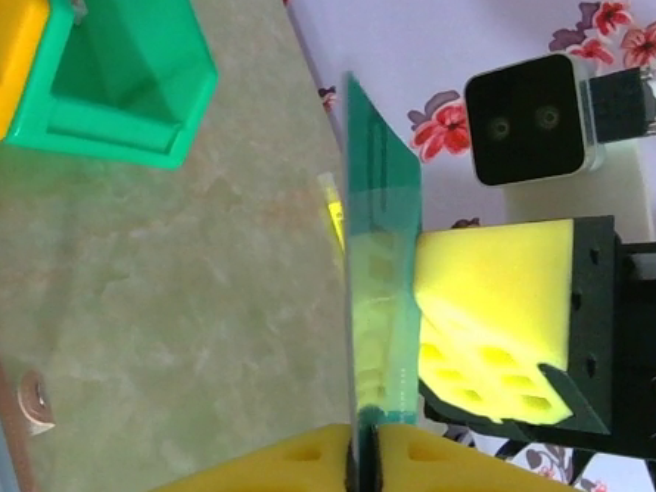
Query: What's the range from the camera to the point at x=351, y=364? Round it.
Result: 8 cm
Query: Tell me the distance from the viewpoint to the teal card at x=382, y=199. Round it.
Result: 10 cm
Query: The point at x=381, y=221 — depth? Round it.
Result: 10 cm
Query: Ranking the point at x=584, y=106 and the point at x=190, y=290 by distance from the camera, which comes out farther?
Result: The point at x=190, y=290
